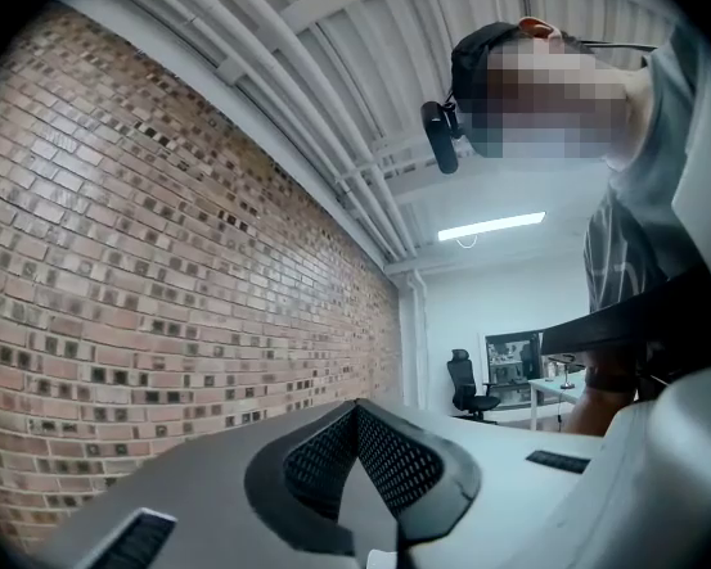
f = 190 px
Q: dist the point at x=306, y=165 to the point at x=207, y=424?
1: 605 centimetres
2: 334 centimetres
3: 184 centimetres
A: 3
Q: Next, the distance between the point at x=324, y=159 and the point at x=325, y=311.
1: 426 centimetres
2: 116 centimetres
3: 61 centimetres
4: 222 centimetres
A: 2
Q: Let me know the depth of the point at x=325, y=311.
1: 74 centimetres
2: 38 centimetres
3: 144 centimetres
4: 20 centimetres
A: 3
Q: Tell me: the point at x=207, y=424 or the point at x=306, y=165, which is nearer the camera?
1: the point at x=306, y=165
2: the point at x=207, y=424
A: 2
Q: Give me the range from the camera to the point at x=324, y=159.
1: 461 centimetres
2: 135 centimetres
3: 73 centimetres
4: 250 centimetres
A: 2
Q: How far back from the lens is the point at x=399, y=325?
1: 655 centimetres
2: 329 centimetres
A: 2
Q: From the camera, how far is the point at x=354, y=175?
1: 73 centimetres
2: 148 centimetres
3: 37 centimetres
4: 18 centimetres
A: 2
Q: How far away from the viewer does the point at x=302, y=347 sit?
1: 115 centimetres
2: 59 centimetres
A: 1
